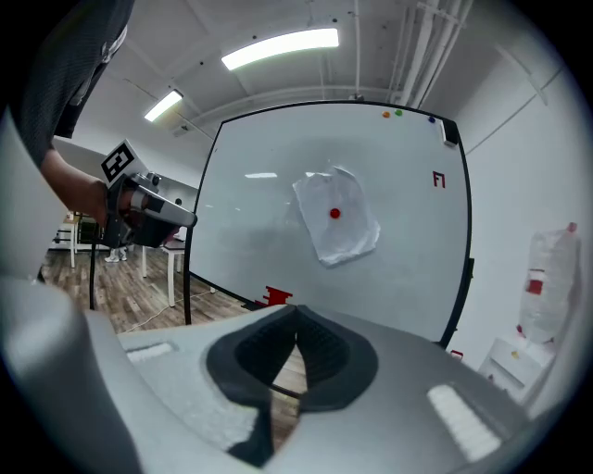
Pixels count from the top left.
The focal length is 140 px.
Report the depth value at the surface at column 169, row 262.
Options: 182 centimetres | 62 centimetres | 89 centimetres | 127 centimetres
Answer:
127 centimetres
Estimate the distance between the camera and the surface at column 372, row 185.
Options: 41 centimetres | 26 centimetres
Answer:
41 centimetres
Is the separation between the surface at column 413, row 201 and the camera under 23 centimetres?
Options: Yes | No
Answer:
No
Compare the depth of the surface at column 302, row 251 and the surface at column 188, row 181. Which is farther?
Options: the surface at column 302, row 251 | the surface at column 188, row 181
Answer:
the surface at column 188, row 181
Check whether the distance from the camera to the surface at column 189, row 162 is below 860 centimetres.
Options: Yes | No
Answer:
Yes
